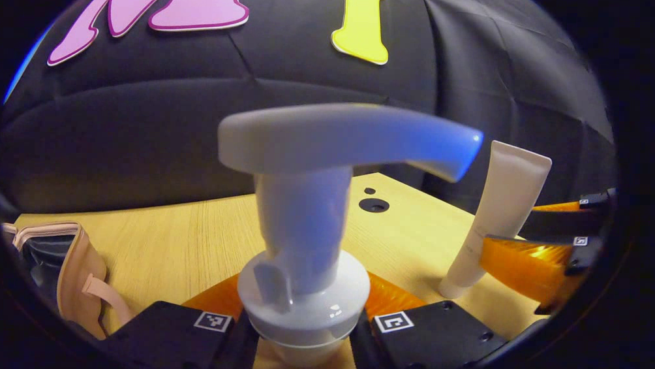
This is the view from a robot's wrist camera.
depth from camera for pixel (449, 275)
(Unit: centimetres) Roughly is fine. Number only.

18

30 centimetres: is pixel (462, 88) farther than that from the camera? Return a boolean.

True

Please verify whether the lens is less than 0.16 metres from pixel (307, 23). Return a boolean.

False

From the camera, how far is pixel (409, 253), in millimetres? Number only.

263

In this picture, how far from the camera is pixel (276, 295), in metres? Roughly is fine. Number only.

0.07

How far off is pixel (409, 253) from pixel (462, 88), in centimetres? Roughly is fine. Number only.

60

